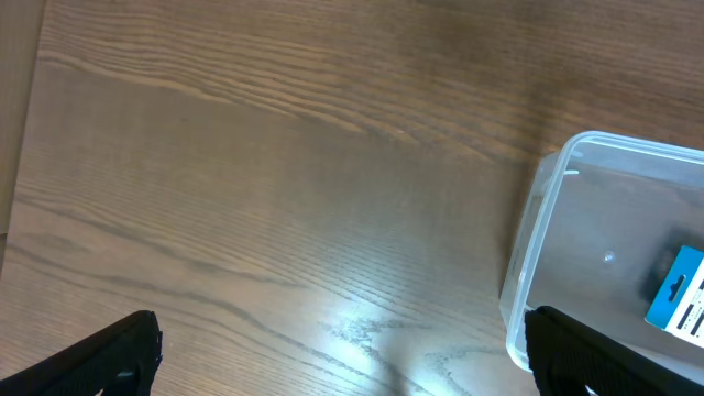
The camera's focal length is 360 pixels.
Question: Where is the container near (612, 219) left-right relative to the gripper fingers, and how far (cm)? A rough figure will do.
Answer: In the left-right direction, the container near (612, 219) is displaced from the claw by 25 cm right.

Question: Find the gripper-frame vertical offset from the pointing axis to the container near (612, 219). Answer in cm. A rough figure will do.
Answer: The up/down offset of the container near (612, 219) from the tool axis, in the end effector's frame, is 10 cm down.

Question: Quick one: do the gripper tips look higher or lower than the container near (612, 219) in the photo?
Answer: The gripper tips are lower in the photo.

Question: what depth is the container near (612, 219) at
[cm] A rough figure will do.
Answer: The depth at the container near (612, 219) is 34 cm.

